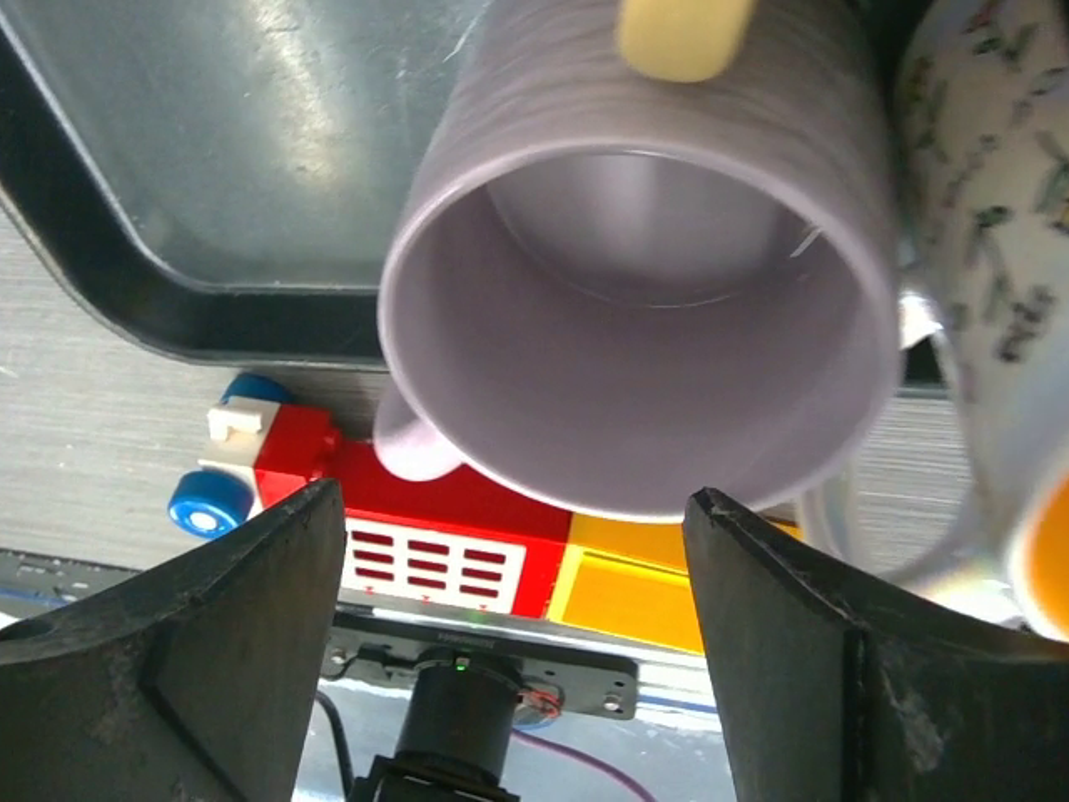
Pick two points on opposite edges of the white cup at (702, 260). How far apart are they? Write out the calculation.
Physical size ≈ 7.8 cm
Endpoints: (386, 260), (894, 260)
Size in the image = 894 − 386 = 508 px
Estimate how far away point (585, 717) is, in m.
0.47
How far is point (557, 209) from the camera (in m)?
0.20
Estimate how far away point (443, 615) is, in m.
0.42
